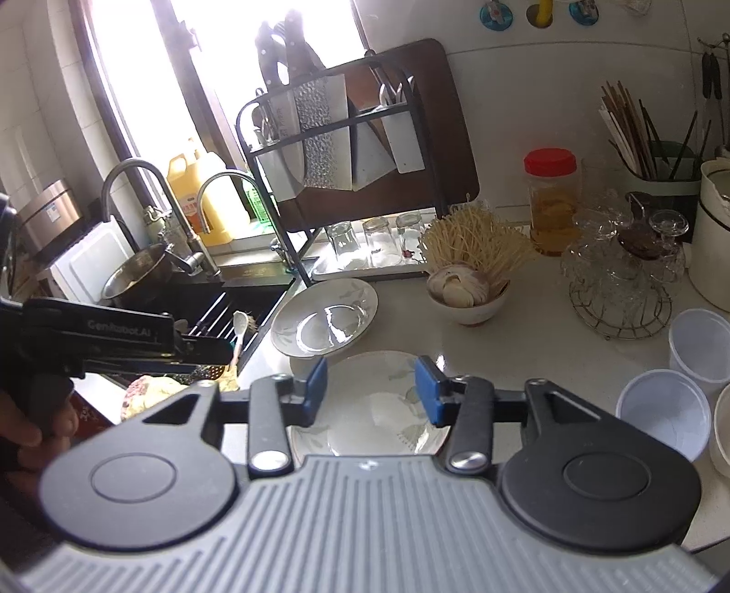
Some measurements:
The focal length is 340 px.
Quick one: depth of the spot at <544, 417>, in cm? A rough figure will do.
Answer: That's 7 cm.
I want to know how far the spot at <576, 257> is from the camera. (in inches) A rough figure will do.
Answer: It's roughly 15 in from the lens.
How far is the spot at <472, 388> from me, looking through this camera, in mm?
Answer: 87 mm.
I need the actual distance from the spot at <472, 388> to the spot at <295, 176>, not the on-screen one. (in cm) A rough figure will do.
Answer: They're about 52 cm apart.
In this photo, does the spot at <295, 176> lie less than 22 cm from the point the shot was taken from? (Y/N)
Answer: N.
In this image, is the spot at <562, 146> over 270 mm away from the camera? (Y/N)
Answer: Y.
